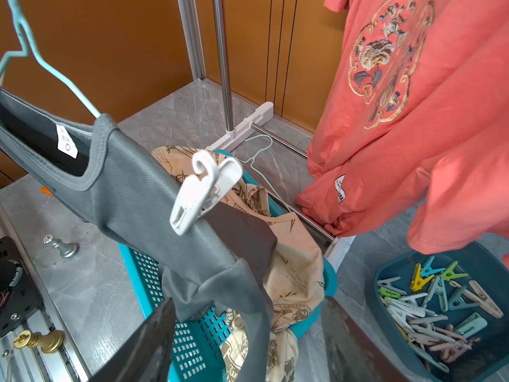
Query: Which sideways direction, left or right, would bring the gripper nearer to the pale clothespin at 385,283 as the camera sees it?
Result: Right.
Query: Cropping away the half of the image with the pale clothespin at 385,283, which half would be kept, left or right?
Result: Left.
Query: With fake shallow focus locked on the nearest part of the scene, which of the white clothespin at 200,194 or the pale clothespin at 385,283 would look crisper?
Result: The white clothespin.
